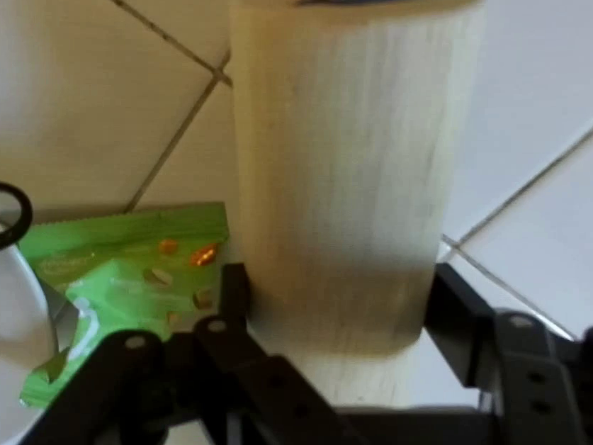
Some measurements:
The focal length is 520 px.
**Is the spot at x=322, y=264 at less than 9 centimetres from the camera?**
No

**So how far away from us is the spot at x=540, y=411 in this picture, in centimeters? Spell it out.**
Nine centimetres

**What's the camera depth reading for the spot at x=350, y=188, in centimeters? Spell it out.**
Twelve centimetres

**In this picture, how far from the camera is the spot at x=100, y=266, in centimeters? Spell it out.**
Twenty centimetres

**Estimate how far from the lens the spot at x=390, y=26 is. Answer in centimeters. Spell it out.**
Ten centimetres

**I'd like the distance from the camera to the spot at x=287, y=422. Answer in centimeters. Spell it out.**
Eight centimetres

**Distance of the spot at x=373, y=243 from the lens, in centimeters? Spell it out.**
Thirteen centimetres

